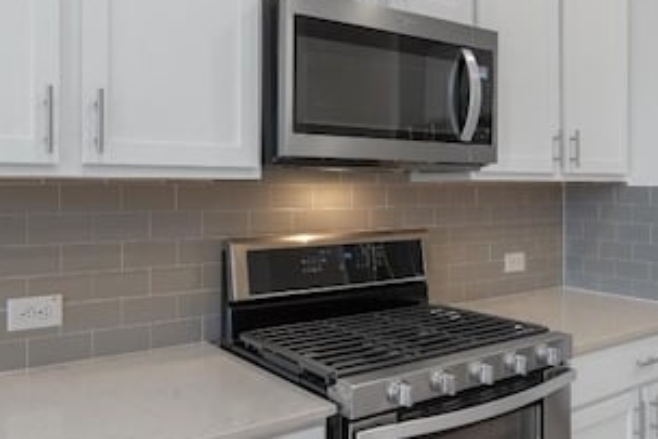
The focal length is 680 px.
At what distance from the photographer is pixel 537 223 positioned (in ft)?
9.63

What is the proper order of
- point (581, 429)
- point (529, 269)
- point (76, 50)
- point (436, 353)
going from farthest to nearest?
point (529, 269) → point (581, 429) → point (436, 353) → point (76, 50)

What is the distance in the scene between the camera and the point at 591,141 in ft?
8.46

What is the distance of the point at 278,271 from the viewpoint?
2.06m

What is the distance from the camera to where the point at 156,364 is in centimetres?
178

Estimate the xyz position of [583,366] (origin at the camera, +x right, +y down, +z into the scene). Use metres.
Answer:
(0.79, 0.45, 2.08)

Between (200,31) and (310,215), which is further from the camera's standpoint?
(310,215)

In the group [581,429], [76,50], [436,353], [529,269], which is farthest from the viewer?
[529,269]

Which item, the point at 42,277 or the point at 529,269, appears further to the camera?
the point at 529,269

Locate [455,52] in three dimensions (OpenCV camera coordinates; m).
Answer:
(0.38, -0.49, 1.95)

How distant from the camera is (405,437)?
1.55 meters

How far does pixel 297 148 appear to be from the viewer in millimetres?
1661

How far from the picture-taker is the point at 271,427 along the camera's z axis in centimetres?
139

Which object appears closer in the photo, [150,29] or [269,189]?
[150,29]

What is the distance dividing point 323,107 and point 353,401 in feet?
2.37

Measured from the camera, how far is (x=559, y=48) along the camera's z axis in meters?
2.44

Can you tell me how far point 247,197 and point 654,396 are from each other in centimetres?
156

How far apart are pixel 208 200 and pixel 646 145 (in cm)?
182

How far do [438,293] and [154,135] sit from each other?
4.50 feet

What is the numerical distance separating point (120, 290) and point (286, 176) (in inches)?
24.0

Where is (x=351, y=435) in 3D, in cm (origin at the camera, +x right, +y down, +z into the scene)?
(5, 46, 148)

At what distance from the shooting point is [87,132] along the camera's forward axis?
1.48 metres

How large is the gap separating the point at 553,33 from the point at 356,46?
1012 millimetres
